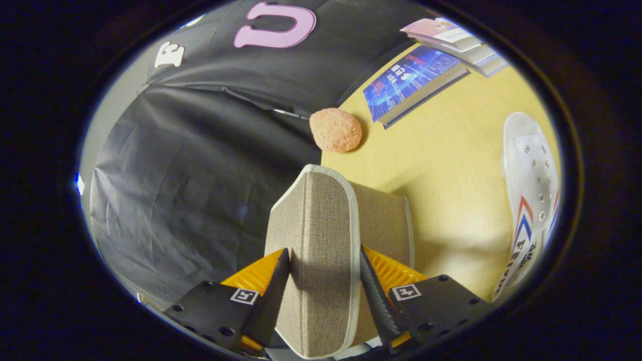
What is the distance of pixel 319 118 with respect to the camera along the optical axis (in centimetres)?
42.0

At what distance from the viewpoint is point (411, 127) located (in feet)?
0.874

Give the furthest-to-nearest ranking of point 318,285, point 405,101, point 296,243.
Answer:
1. point 405,101
2. point 296,243
3. point 318,285

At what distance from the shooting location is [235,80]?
53.6 centimetres

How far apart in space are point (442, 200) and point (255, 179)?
0.605 meters

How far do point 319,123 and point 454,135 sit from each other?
336 mm

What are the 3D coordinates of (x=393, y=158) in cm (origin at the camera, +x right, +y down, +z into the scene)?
(13.3, -6.4, 29.9)

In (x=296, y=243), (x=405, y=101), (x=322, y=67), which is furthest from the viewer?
(x=322, y=67)

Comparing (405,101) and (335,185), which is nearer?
(335,185)

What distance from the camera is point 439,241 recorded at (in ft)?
0.578

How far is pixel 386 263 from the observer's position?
0.104 metres

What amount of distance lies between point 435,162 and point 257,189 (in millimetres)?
581

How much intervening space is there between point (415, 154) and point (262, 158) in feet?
1.898

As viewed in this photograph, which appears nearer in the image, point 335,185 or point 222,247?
point 335,185

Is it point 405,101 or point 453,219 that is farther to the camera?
point 405,101

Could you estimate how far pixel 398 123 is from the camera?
0.975ft

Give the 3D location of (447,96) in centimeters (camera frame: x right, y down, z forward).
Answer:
(22.0, -18.8, 18.7)

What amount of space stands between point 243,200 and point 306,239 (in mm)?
531

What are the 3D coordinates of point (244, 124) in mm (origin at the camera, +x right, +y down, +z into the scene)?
(-372, -328, 633)

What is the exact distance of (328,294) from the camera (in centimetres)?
9.9

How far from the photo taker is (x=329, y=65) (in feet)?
1.612

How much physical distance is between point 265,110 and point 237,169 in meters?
0.386

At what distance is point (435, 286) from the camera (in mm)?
57
